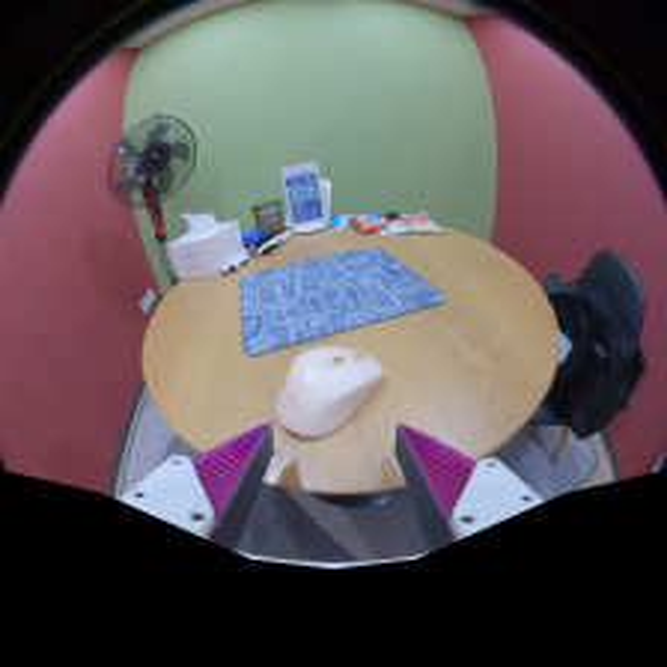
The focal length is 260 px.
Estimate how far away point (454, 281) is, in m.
0.42
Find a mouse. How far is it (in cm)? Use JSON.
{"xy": [326, 385], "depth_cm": 21.7}
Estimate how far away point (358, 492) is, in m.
0.18
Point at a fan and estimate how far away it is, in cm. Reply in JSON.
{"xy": [156, 156], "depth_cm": 64.1}
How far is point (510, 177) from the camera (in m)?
1.15
